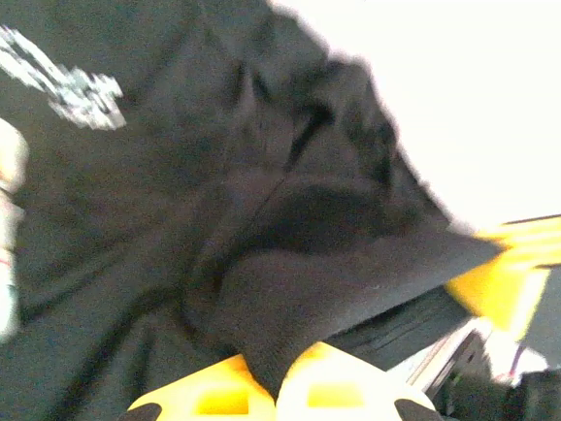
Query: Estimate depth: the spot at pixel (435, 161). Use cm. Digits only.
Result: 47.7
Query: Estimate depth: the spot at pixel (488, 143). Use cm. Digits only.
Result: 61.3
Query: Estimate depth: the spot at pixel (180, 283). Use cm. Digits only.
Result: 19.3
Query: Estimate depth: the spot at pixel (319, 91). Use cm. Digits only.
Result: 29.3
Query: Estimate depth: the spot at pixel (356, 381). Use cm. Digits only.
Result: 6.5
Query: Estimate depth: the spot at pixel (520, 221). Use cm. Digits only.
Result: 19.8
